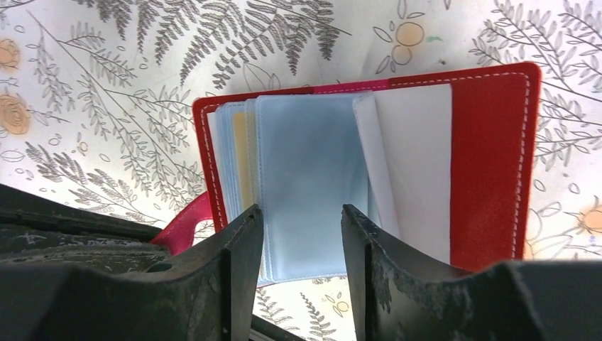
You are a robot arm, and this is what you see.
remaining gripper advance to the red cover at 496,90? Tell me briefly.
Something like 1.2 inches.
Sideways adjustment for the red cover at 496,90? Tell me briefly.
Just about 3.3 inches right.
